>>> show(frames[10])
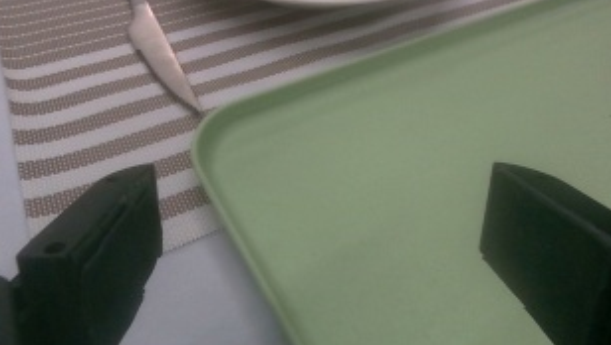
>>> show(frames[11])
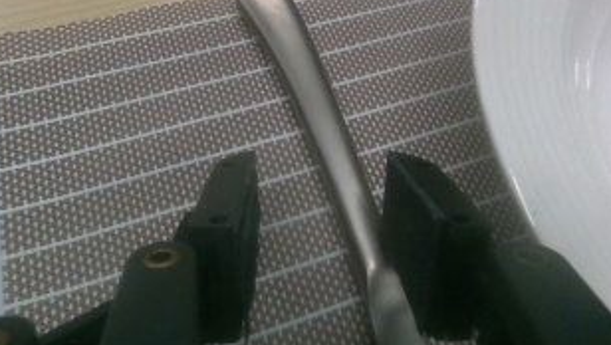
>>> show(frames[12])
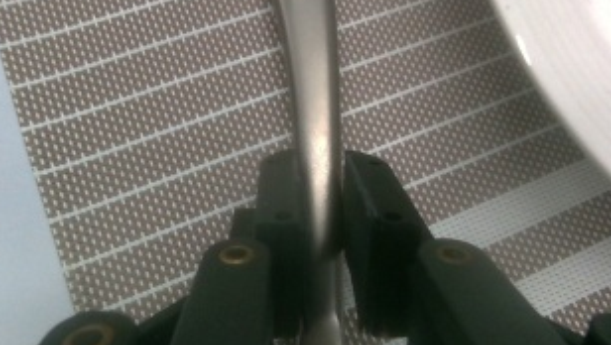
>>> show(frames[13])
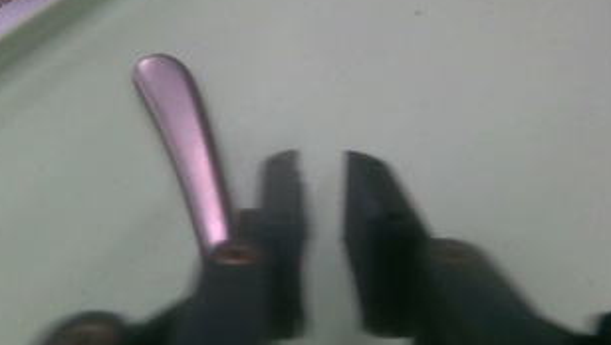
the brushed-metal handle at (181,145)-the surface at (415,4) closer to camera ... the brushed-metal handle at (181,145)
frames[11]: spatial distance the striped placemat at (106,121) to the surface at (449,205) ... 0.10 metres
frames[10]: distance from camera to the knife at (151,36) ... 0.26 metres
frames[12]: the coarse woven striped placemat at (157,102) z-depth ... 0.12 metres
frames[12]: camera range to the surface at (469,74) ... 0.13 metres
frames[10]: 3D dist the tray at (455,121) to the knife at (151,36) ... 0.19 metres
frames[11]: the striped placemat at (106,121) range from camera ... 0.12 metres
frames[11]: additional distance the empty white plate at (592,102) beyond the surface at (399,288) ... 0.04 metres
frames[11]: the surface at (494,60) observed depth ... 0.11 metres
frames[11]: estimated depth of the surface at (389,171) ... 0.09 metres
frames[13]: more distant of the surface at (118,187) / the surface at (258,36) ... the surface at (258,36)
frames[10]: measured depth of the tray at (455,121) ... 0.23 metres
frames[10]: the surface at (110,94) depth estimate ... 0.22 metres
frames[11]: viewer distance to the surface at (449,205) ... 0.08 metres
